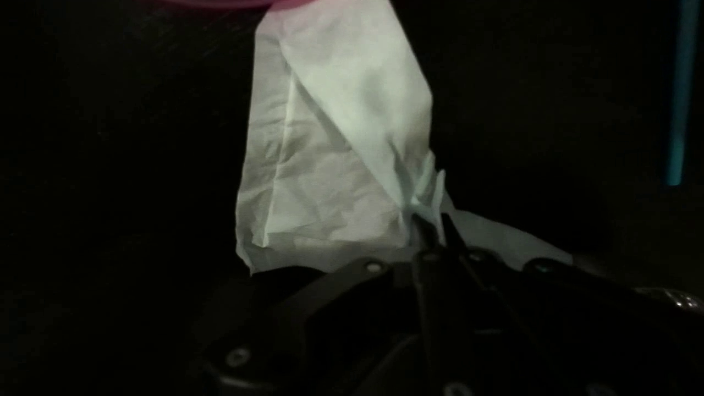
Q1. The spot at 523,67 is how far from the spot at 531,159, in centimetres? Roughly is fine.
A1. 6 centimetres

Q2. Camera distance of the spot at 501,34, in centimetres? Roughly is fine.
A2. 19 centimetres

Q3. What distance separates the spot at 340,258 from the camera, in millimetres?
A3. 191 millimetres

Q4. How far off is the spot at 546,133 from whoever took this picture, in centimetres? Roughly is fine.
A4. 22 centimetres

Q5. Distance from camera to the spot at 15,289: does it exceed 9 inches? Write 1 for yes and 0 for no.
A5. 1

